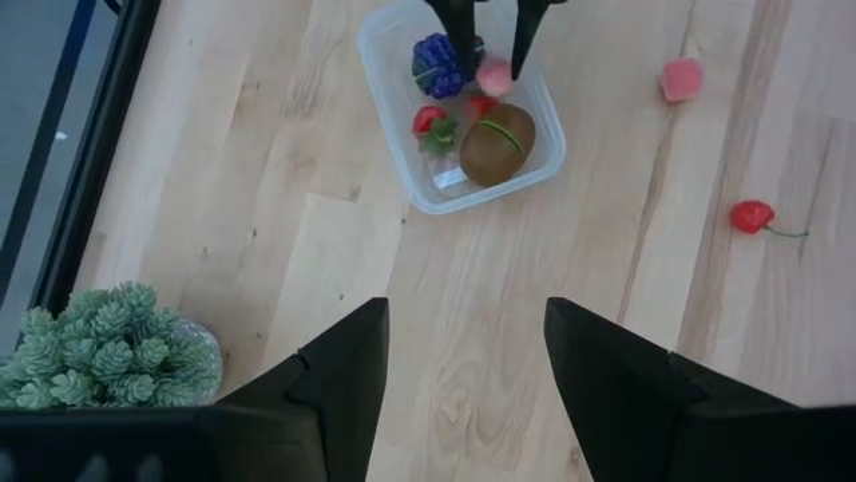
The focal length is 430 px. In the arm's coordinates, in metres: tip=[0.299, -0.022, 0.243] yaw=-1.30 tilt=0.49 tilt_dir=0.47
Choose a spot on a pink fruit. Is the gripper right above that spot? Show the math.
Pink fruit: at (495, 76)
Spot straight below the gripper: (478, 306)
Gap right in the image ~ 0.018 m
Gap up in the image ~ 0.180 m
Image right, in the arm's axes = (cos(yaw), sin(yaw)) = (cos(-1.30), sin(-1.30)) = (0.267, -0.964)
Image up, in the arm's axes = (-sin(yaw), cos(yaw)) = (0.964, 0.267)
Move = gap right * image right + gap up * image up = 0.018 * (0.267, -0.964) + 0.180 * (0.964, 0.267) = (0.178, 0.031) m
Target = tip + move = (0.299, -0.022) + (0.178, 0.031) = (0.477, 0.009) m
Length of the move = sqrt(0.178**2 + 0.031**2) = 0.181 m
Lined up (within 0.02 m)? 0.181 >= 0.02, so no
